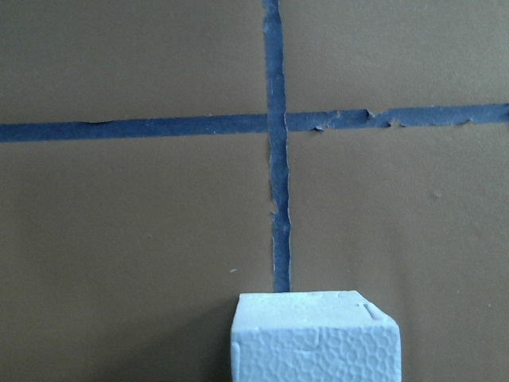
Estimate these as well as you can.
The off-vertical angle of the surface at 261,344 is 85 deg.
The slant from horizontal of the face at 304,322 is 88 deg.
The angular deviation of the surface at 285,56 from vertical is 90 deg.
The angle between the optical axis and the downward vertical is 3 deg.
